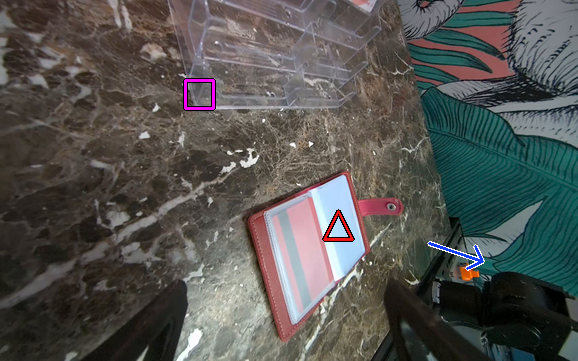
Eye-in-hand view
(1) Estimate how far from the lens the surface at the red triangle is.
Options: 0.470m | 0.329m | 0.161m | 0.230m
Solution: 0.230m
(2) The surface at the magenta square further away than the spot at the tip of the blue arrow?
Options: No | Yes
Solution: No
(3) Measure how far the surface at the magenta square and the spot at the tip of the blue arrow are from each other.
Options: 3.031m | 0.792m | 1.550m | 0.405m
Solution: 0.792m
